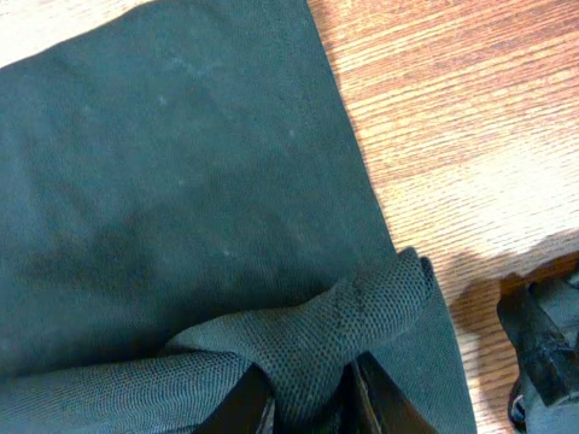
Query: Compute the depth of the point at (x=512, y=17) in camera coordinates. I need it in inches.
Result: 6.6 in
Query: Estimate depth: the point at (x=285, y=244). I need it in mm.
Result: 177 mm
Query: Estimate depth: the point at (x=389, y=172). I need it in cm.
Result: 17.7 cm
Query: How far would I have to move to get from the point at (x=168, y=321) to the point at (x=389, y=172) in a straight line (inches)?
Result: 4.8 in
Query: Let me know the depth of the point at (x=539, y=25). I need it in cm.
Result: 16.6 cm
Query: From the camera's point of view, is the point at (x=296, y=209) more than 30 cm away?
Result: No
